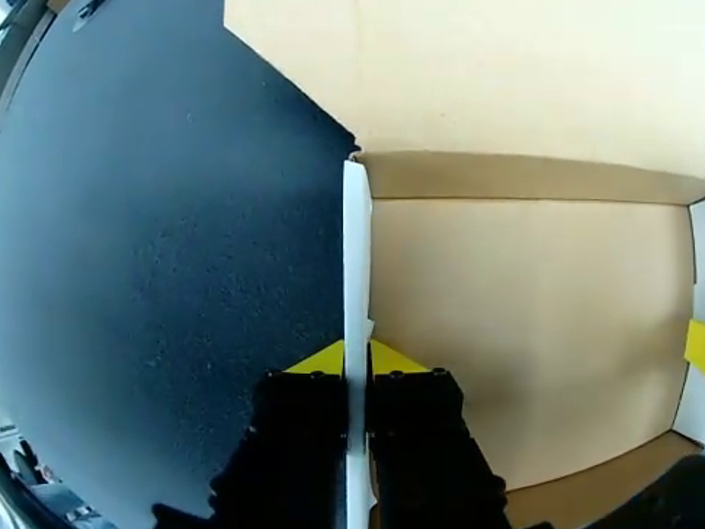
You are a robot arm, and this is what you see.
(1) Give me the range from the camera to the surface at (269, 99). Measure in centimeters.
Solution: 12.0 cm.
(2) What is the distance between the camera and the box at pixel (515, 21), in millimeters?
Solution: 49 mm.
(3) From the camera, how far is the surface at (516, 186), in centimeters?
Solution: 9.7 cm.
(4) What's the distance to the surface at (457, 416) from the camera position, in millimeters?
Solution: 65 mm.
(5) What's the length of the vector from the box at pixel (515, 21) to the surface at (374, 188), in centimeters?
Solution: 7.3 cm.
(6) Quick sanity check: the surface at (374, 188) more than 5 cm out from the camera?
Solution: Yes.
